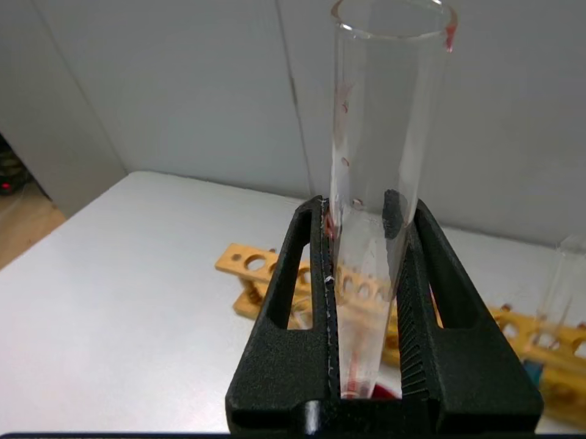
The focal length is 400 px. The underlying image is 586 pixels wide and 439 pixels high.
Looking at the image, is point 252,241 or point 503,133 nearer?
point 503,133

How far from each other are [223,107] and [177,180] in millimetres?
206

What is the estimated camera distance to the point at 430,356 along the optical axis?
10.9 centimetres

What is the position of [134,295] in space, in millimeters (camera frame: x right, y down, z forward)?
(-200, 97, 521)

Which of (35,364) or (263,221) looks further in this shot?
(263,221)

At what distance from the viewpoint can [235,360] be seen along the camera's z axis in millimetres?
423

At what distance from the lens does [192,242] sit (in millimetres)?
589

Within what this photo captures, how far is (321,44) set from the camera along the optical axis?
1.477ft

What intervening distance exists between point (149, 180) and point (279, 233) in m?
0.31

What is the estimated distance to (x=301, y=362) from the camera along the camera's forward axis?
11.1 cm

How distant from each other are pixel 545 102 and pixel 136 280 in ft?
1.72

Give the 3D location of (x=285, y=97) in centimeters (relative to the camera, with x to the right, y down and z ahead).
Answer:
(-0.8, -15.9, 52.3)

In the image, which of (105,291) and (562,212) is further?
(105,291)

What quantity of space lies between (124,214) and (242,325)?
0.33 m

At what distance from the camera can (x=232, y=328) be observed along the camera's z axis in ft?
1.50

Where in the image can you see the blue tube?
(533, 372)

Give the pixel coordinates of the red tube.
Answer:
(379, 152)

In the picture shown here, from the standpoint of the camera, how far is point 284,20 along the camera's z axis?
45.3cm

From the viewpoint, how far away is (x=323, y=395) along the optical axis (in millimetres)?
101
